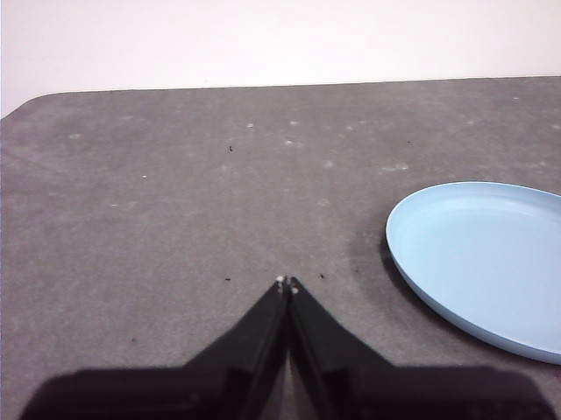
**Question:** Find the distance between point column 41, row 287 and the camera.
A. 442 millimetres
B. 198 millimetres
C. 296 millimetres
D. 660 millimetres
**Answer:** C

**Question:** Where along the depth axis is point column 211, row 134, counting from the camera?
A. 346 millimetres
B. 553 millimetres
**Answer:** B

**Question:** please estimate depth for point column 191, row 192
A. 596 millimetres
B. 415 millimetres
**Answer:** B

**Question:** What is the distance between the camera and point column 251, row 396?
A. 73 millimetres
B. 34 millimetres
**Answer:** A

**Question:** Compute the depth of point column 466, row 366 in camera coordinates.
A. 242 millimetres
B. 502 millimetres
**Answer:** A

